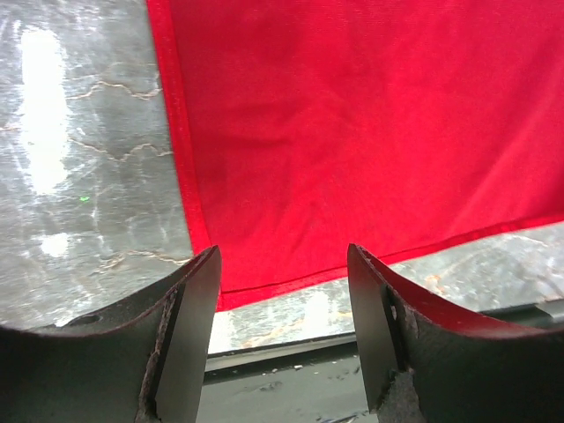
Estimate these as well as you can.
what's the forward distance to the red cloth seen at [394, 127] from the fingertips along the gripper's axis
(A) 17.6 centimeters
(B) 8.1 centimeters
Answer: (B) 8.1 centimeters
Where does the red cloth sit laterally compared with the fingertips?
(A) 6.3 centimeters to the right
(B) 6.3 centimeters to the left
Answer: (A) 6.3 centimeters to the right
